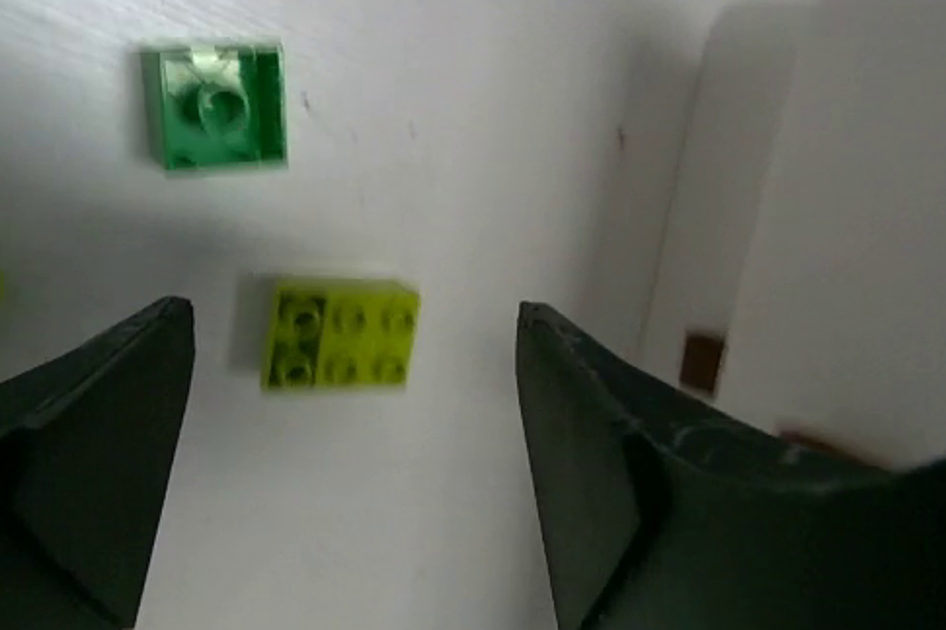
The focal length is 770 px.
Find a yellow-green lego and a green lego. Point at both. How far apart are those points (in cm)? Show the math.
Yellow-green lego: at (344, 332), depth ≈ 22.4 cm
Green lego: at (213, 96), depth ≈ 19.2 cm
Difference across the image ≈ 7.1 cm
Depth difference = 22.4 - 19.2 = 3.2 cm
Straight-line distance = sqrt(difference across the image^2 + depth difference^2) = sqrt(7.1^2 + 3.2^2) = 7.8 cm
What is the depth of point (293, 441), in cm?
24.8
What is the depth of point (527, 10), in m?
0.253
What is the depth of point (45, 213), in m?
0.200
